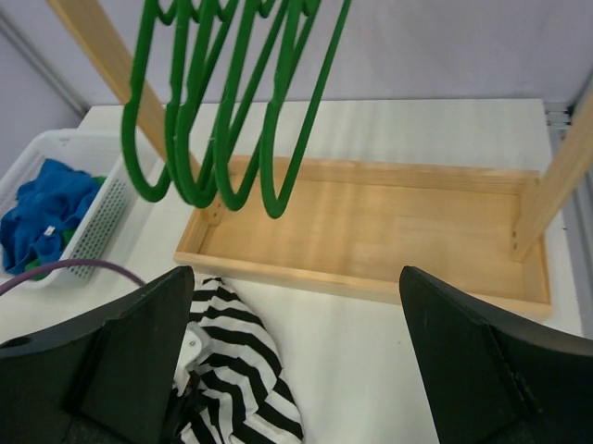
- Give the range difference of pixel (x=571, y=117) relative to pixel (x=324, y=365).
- about 17.1 cm
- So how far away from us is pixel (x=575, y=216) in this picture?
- about 58.9 cm
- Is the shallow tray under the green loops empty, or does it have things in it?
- empty
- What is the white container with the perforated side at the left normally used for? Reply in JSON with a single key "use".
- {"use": "holding or storing items"}
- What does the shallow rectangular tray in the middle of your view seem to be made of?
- light-coloured wood
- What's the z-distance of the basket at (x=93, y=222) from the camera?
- about 65.5 cm
